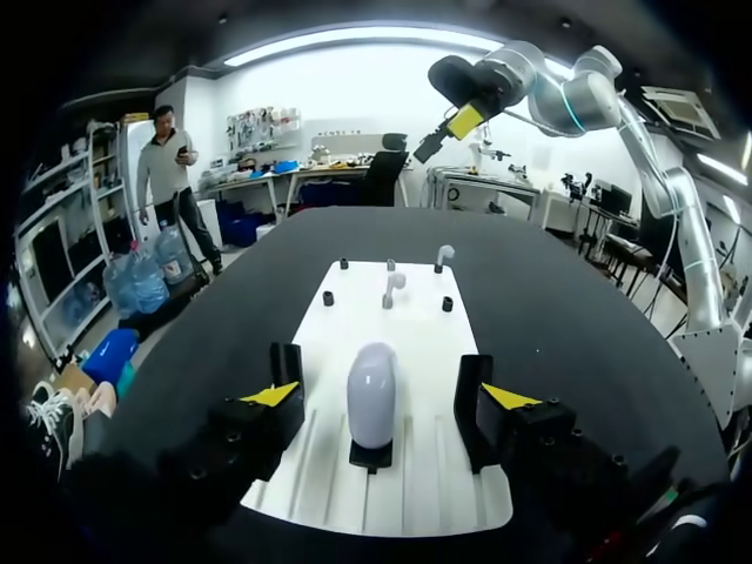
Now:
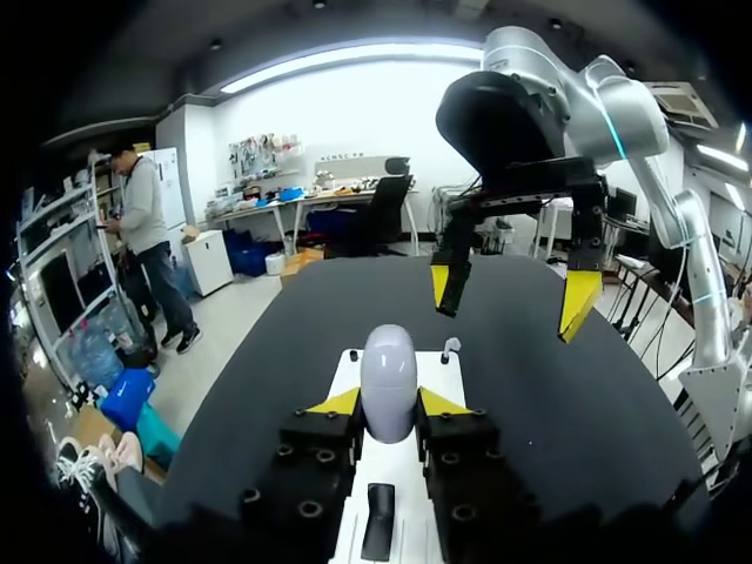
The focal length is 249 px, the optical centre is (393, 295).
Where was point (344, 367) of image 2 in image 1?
[332, 276]
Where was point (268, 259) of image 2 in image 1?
[259, 229]
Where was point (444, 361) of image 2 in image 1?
[438, 270]
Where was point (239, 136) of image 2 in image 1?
[238, 109]
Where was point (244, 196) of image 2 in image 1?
[239, 168]
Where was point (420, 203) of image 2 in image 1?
[414, 182]
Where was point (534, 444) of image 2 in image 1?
[538, 354]
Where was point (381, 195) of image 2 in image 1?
[376, 168]
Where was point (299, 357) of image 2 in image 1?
[285, 270]
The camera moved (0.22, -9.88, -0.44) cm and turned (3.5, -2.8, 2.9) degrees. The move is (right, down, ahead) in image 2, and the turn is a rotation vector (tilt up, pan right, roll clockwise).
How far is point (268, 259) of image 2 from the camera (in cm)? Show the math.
In image 1: (259, 229)
Lens distortion: too large to triangulate
Depth ≈ 240.9 cm
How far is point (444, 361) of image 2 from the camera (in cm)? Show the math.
In image 1: (438, 270)
Lens distortion: small
With the camera's turn undone = (438, 270) rotated by (-3.5, 2.8, -2.9) degrees = (450, 283)
Parallax in y = 283 - 361 = -78 px
Pixels from centre = 283 - 295 = -12 px
Depth = (focal length · move down - pixels from centre · move ahead) / parallax = (249 · (-9.88) - (-12) · (-0.44)) / (-78) = (-2460.12 - 5.28) / (-78) = -2465.4 / (-78) = 31.6 cm
